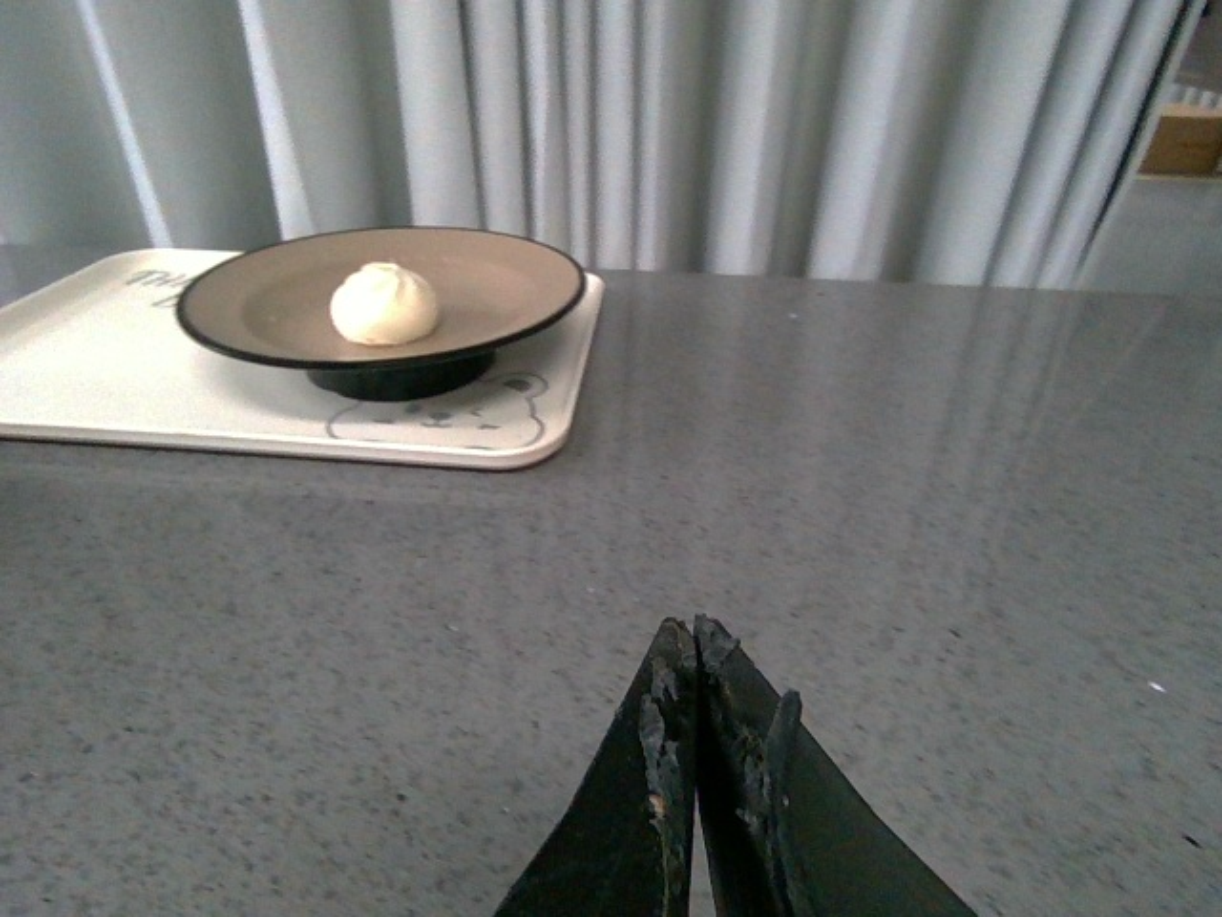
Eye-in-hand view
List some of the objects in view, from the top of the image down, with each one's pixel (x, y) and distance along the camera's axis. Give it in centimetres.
- brown plate: [268, 306]; 44.7 cm
- white tray: [100, 354]; 48.1 cm

